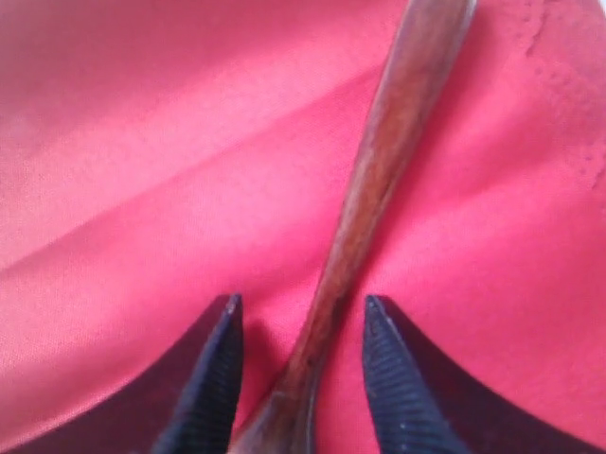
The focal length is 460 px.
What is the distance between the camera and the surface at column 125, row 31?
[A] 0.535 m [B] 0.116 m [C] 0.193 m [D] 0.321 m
B
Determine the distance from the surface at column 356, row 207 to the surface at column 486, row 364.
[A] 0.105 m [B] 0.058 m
B
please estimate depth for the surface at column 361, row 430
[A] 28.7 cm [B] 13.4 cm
B
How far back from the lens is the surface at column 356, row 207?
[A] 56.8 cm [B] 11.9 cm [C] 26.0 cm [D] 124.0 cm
B
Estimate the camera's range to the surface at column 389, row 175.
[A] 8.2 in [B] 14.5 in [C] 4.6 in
C
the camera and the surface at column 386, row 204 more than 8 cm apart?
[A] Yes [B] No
A
